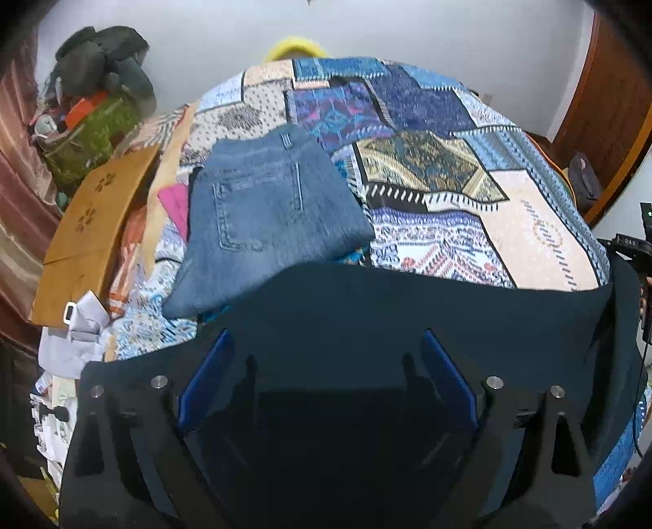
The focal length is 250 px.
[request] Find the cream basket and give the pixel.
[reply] No cream basket visible
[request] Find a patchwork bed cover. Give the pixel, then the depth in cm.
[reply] (529, 227), 27 centimetres
